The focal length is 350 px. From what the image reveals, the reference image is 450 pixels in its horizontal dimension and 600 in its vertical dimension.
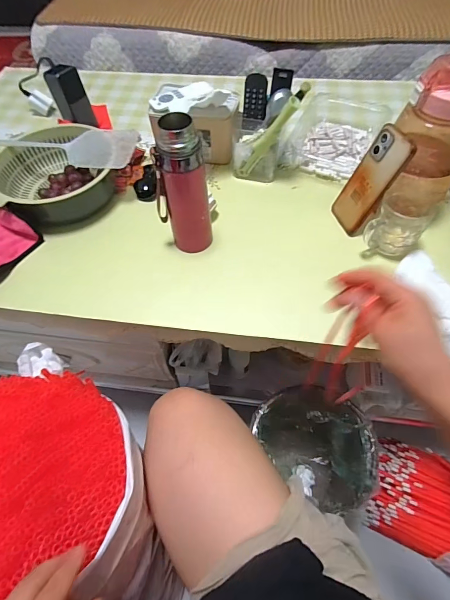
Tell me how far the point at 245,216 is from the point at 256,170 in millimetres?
102

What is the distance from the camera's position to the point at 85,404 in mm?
450

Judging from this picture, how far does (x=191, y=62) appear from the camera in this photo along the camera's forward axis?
131.8 cm

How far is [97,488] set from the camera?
40.1 centimetres

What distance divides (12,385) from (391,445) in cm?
83.2

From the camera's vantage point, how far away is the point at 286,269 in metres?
0.614

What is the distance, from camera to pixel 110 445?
43.2 centimetres

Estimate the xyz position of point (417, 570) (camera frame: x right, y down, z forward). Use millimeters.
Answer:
(454, 640, 827)

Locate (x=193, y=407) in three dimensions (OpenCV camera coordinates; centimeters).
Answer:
(-4.8, 16.1, 52.3)

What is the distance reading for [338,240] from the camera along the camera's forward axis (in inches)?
24.30

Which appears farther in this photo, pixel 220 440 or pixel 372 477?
pixel 372 477

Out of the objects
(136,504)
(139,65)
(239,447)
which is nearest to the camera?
(136,504)

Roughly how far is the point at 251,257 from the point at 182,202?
17.0 cm

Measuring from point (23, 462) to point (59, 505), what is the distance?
0.064 m

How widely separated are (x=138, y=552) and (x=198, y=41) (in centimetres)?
151.7

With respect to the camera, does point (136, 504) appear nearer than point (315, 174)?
Yes

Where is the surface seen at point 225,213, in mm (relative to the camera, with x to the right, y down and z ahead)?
(0, -166, 673)

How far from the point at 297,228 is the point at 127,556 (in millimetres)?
559

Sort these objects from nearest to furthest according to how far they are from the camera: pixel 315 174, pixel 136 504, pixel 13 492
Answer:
pixel 13 492
pixel 136 504
pixel 315 174

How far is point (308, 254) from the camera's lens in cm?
62.1

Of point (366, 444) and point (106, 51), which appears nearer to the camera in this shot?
point (366, 444)

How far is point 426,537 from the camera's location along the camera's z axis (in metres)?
0.731

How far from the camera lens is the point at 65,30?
134.1 cm
